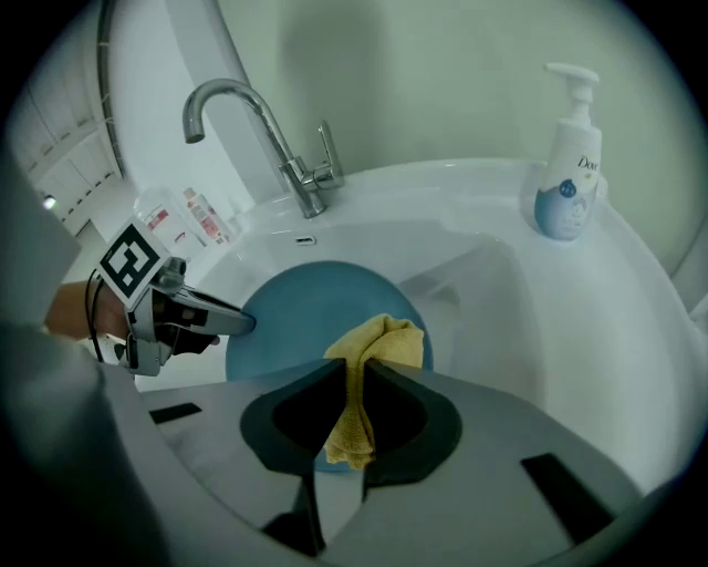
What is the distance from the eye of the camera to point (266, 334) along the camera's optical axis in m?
0.19

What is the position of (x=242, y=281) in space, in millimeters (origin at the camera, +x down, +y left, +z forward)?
(4, 333, 440)

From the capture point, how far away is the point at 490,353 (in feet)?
0.46

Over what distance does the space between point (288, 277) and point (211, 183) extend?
61.6 cm

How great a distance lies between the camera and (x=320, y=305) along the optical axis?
0.631 ft

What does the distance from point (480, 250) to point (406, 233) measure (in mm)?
92

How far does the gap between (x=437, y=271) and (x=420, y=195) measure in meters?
0.12

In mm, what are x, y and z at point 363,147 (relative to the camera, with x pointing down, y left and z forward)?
(-325, -19, 347)

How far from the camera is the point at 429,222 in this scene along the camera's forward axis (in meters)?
0.18

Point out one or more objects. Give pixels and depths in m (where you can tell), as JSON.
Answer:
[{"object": "soap pump bottle", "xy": [566, 155]}, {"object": "chrome tap", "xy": [269, 124]}, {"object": "yellow cloth", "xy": [371, 353], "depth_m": 0.107}]

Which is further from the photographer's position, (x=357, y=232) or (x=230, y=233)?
(x=230, y=233)

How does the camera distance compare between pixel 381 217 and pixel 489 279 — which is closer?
pixel 489 279

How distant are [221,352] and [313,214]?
393mm

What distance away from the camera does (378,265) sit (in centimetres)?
25.2

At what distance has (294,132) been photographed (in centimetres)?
38.1

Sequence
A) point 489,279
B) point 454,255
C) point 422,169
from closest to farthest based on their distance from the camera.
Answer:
point 489,279 → point 454,255 → point 422,169

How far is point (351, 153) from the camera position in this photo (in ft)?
1.21

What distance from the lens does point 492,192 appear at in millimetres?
187
